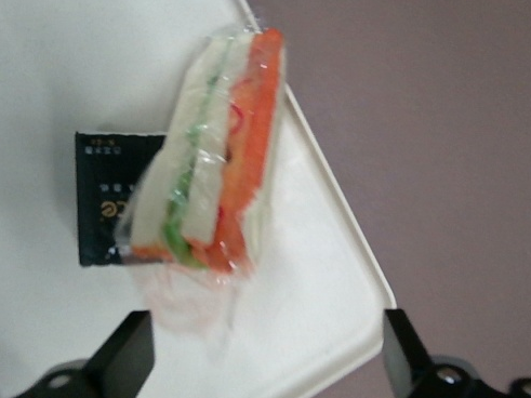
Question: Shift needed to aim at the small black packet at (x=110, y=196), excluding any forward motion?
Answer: left: 9.2 cm, up: 3.1 cm

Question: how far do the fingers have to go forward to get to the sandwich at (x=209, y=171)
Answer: 2.3 cm

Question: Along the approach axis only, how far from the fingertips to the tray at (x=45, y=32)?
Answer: 9.6 cm

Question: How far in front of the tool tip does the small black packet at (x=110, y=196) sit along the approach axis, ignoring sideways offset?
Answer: 7.5 cm

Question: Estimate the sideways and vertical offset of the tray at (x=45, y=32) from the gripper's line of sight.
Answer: left: 13.4 cm, up: 12.1 cm

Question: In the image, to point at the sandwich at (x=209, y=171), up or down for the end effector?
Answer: up

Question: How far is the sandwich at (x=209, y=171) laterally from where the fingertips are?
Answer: left: 2.7 cm

